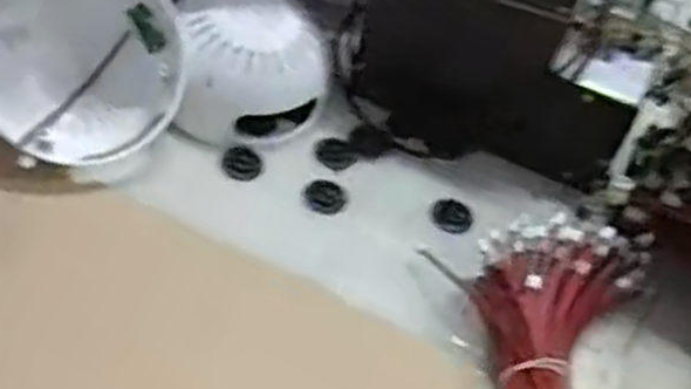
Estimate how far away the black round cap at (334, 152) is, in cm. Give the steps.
Endpoints: (315, 157), (358, 157)
Physical size ≈ 2.6 cm
Apparent size = 358 - 315 = 43 px
Focal length ≈ 930 px
Distance from the camera = focal length · physical size / apparent size = 930 · 2.6 / 43 = 56.2 cm
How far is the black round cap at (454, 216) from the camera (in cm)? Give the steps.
Endpoints: (430, 216), (473, 216)
Physical size ≈ 2.5 cm
Apparent size = 473 - 430 = 43 px
Distance from the camera = focal length · physical size / apparent size = 930 · 2.5 / 43 = 54.1 cm
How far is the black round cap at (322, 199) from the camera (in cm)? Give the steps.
Endpoints: (302, 197), (347, 197)
Physical size ≈ 2.6 cm
Apparent size = 347 - 302 = 45 px
Distance from the camera = focal length · physical size / apparent size = 930 · 2.6 / 45 = 53.7 cm
